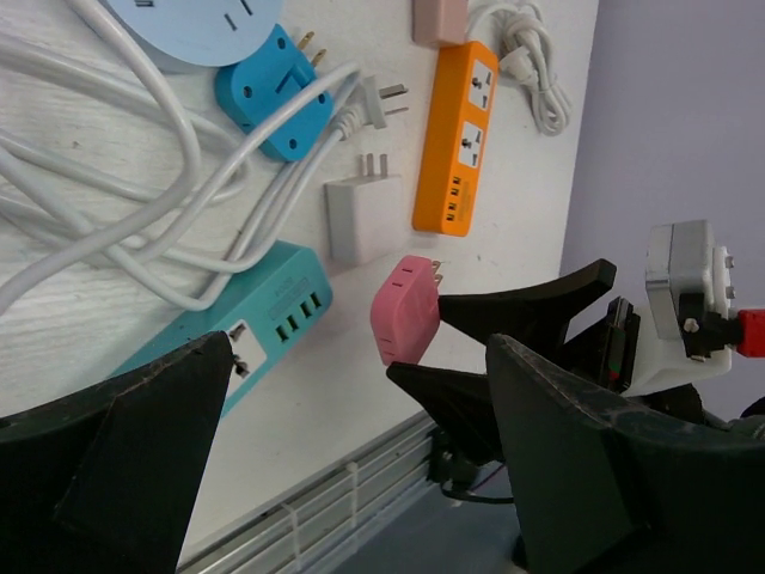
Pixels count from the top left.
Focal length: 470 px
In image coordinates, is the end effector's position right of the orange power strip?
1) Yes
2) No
2
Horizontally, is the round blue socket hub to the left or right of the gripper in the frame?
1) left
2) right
1
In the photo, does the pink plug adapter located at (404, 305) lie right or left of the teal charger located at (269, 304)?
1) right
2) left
1
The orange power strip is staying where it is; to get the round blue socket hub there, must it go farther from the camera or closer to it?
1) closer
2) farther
2
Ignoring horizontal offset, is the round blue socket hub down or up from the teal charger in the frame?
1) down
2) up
2
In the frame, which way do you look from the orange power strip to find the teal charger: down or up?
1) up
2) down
2
